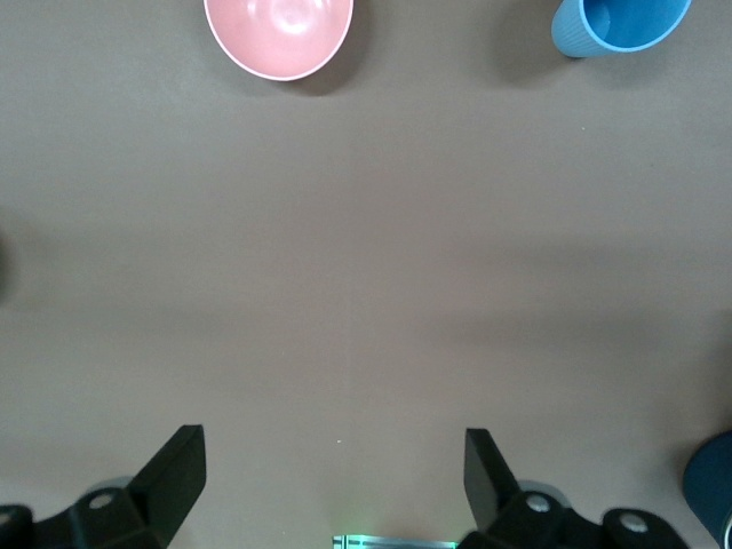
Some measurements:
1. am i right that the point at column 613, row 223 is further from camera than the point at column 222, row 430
nope
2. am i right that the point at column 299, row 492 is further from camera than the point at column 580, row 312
yep
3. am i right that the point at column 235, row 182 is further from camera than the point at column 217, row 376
nope
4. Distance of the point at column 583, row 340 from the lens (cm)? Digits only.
52.6
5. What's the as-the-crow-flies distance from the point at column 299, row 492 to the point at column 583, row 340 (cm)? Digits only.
43.3
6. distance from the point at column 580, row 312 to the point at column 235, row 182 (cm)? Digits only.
42.5
